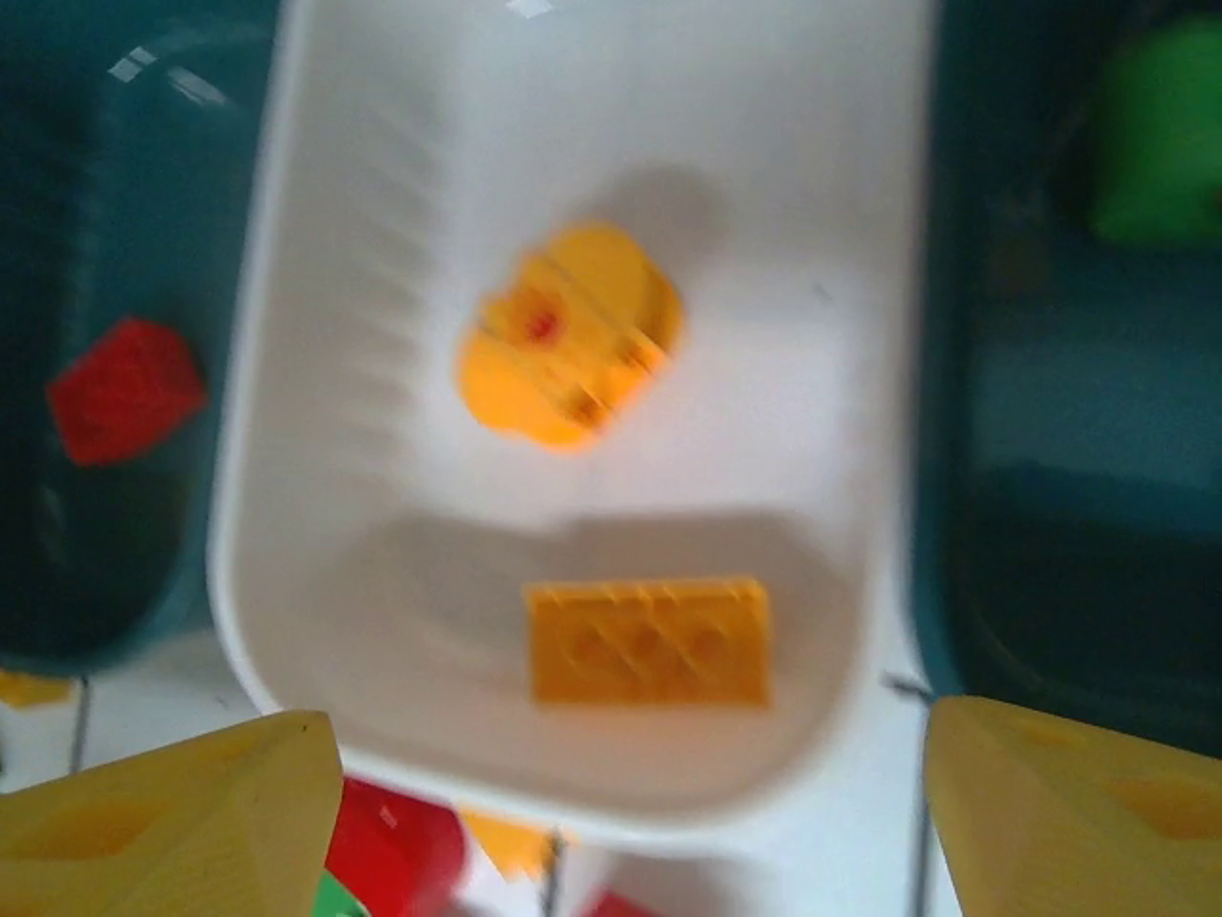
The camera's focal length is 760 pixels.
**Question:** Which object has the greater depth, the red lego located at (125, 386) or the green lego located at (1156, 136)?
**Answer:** The red lego.

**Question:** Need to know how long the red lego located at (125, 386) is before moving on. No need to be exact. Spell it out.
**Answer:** Six centimetres.

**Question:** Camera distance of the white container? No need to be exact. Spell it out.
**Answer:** Twenty-one centimetres.

